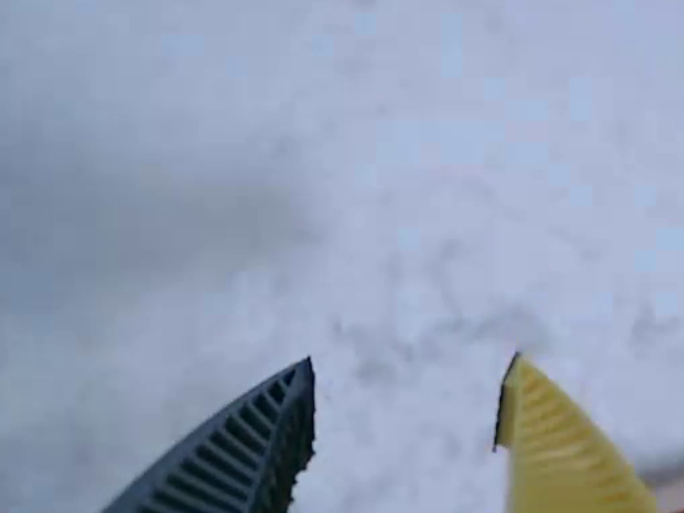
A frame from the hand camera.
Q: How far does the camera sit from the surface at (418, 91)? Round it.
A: about 19 cm
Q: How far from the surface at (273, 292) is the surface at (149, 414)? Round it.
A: about 4 cm
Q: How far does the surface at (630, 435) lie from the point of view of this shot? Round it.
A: about 20 cm
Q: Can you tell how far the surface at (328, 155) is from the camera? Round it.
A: about 18 cm
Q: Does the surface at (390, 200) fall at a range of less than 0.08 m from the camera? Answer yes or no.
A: no
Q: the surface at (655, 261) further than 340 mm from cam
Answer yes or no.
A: no
